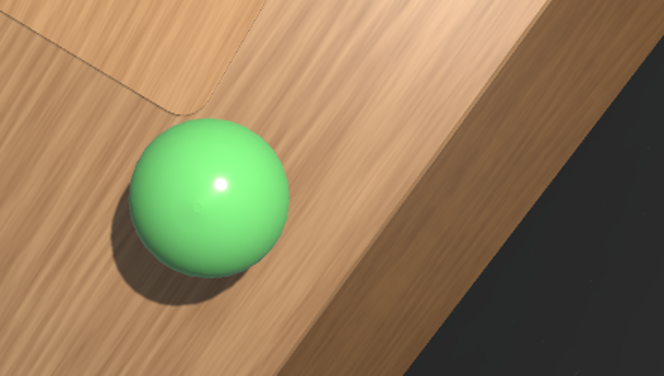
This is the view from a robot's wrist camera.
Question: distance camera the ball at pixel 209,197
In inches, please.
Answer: 7.5 inches.

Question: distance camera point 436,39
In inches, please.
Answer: 9.8 inches.

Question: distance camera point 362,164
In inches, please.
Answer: 9.9 inches.

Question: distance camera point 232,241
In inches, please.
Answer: 7.8 inches.

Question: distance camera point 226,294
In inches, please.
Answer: 9.9 inches.

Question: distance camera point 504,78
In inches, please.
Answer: 35.7 inches.

